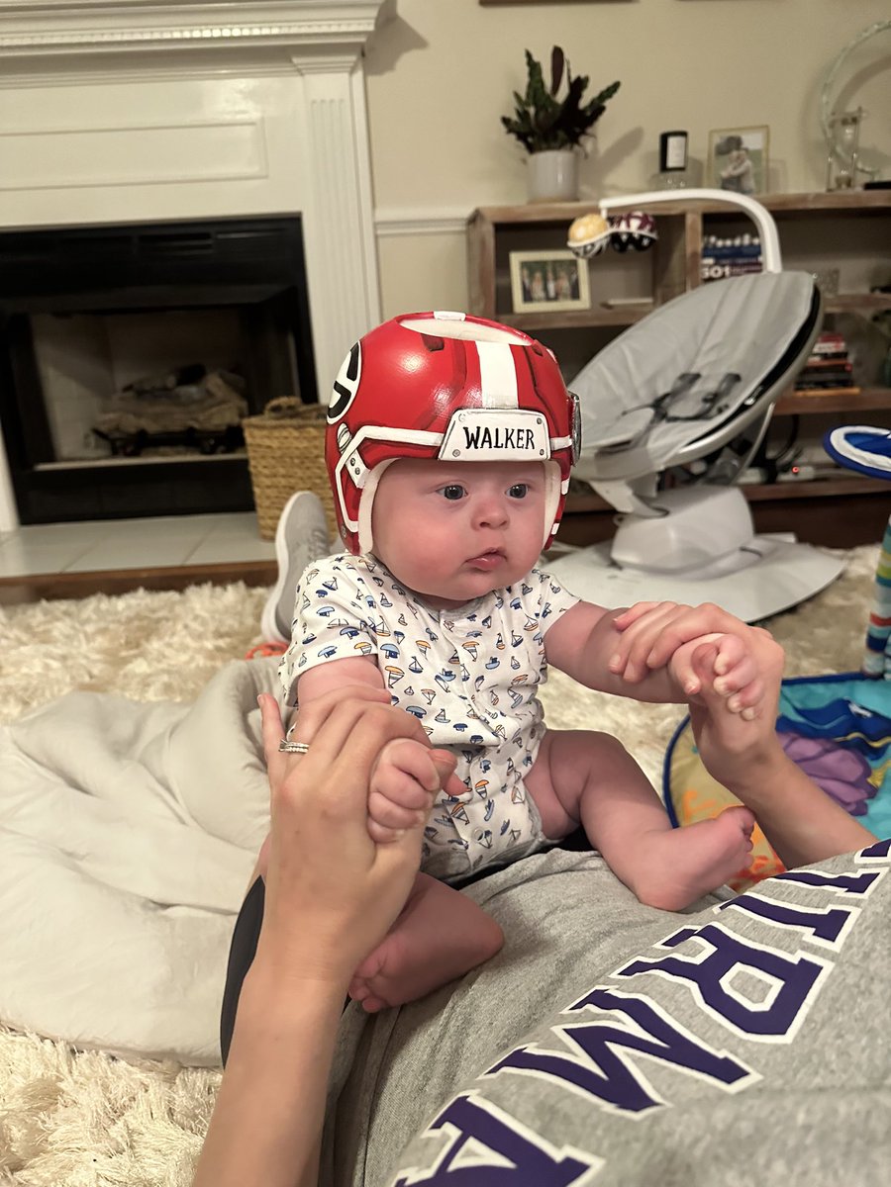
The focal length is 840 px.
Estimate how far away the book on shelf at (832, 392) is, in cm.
272.3
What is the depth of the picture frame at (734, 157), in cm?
287.9
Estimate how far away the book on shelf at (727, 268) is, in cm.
278.7
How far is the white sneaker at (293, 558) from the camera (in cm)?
183.9
